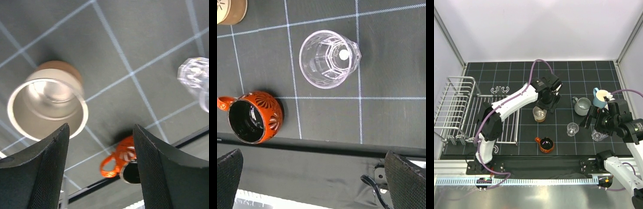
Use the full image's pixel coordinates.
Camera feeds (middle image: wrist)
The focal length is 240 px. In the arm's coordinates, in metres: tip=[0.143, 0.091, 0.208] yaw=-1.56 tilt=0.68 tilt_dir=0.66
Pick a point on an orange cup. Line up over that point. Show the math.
Orange cup: pixel (253, 116)
Where the gripper would land: (379, 93)
Offset right in the image ≈ -0.207 m
Offset up in the image ≈ -0.057 m
Image right, in the arm's axes = (cos(yaw), sin(yaw)) = (cos(-1.56), sin(-1.56)) = (0.011, -1.000)
Image up, in the arm's axes = (-sin(yaw), cos(yaw)) = (1.000, 0.011)
Move = offset right * image right + offset up * image up = -0.207 * (0.011, -1.000) + (-0.057) * (1.000, 0.011) = (-0.059, 0.206) m
Goal = tip + move = (0.143, 0.091) + (-0.059, 0.206) = (0.084, 0.297) m
Distance to move = sqrt((-0.059)^2 + 0.206^2) = 0.214 m
Lined up before moving (within 0.02 m)? 0.214 >= 0.02, so no
